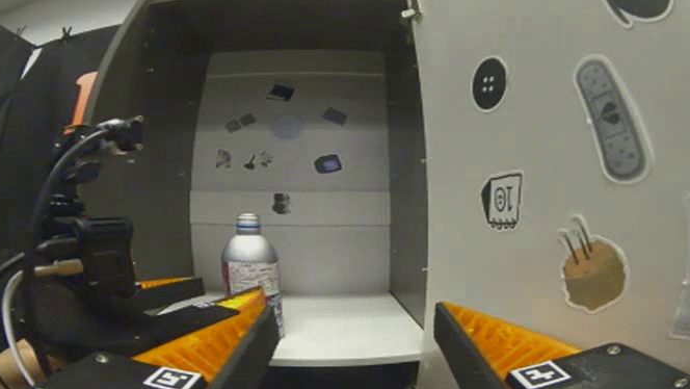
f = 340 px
**Which is the more faraway one, the spot at pixel column 433, row 9 or the spot at pixel column 342, row 41? Tell me briefly.**
I think the spot at pixel column 342, row 41.

**What's the camera's distance to the spot at pixel column 593, row 109, in cm? Tell me briefly.**
10.1 centimetres from the camera.

**Compared with the spot at pixel column 386, row 46, is the spot at pixel column 507, row 171 farther from the camera? Answer yes or no.**
no

**Answer this for the image: the spot at pixel column 525, row 118 closer to the camera than the spot at pixel column 558, row 32? Answer yes or no.**
no

**Please estimate how far the spot at pixel column 433, row 9 lies from the spot at pixel column 593, row 109. Measure in cm. Tell me briefly.**
About 23.0 centimetres.

